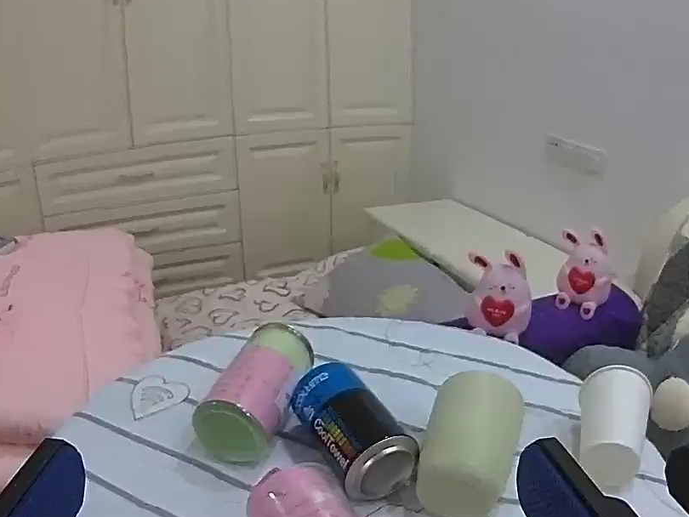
**Question:** Scanning the image from left to right, is the pale green cup @ (471, 440) passed before the green lid @ (225, 428)?
**Answer:** No

**Question:** Suppose the blue can @ (372, 455) is dragged straight away from the green lid @ (225, 428). Which way does it move in the camera's view, left or right?
**Answer:** Right

